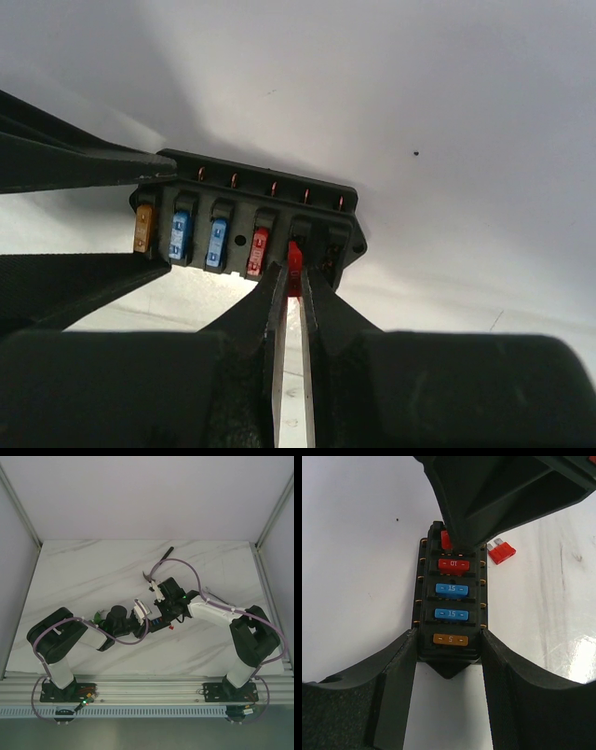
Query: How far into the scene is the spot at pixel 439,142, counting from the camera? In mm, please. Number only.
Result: 162
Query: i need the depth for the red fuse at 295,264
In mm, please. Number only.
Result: 142
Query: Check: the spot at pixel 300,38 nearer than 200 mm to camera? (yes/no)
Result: yes
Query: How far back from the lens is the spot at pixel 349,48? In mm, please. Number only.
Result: 151
